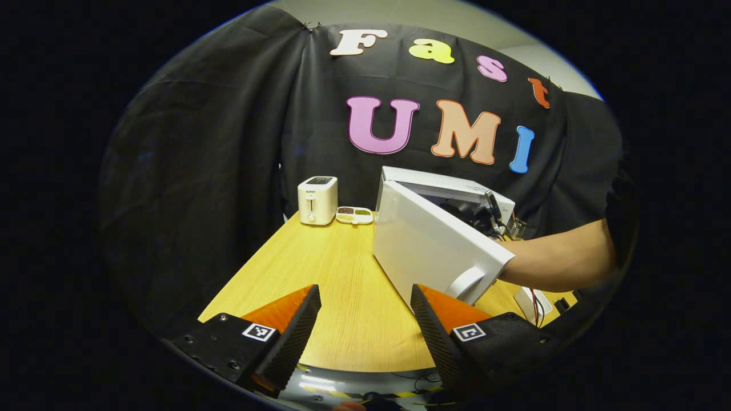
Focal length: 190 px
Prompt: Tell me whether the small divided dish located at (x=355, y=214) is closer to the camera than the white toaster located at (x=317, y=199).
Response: No

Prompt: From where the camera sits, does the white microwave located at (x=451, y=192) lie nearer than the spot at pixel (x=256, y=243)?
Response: Yes

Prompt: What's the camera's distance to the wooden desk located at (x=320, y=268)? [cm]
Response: About 42.3cm

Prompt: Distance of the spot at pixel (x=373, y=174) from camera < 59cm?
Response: No

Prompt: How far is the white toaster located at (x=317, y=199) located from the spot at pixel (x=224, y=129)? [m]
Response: About 0.437m

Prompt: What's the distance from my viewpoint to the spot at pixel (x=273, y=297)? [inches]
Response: About 11.9in

